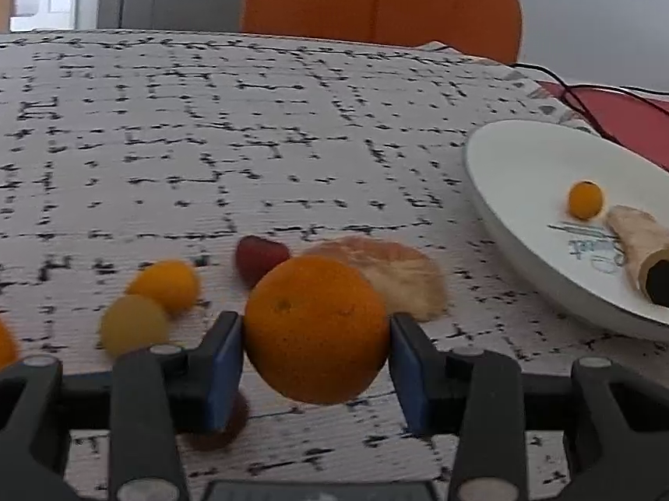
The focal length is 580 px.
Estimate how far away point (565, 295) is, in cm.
25.7
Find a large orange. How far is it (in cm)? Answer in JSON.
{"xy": [314, 323], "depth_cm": 12.9}
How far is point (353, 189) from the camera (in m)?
0.339
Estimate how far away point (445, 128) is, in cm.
43.4
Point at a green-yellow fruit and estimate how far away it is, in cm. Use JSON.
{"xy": [136, 323], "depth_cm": 20.1}
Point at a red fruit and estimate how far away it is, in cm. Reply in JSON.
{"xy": [253, 250], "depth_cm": 25.1}
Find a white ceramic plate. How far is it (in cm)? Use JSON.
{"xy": [521, 169], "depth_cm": 36.8}
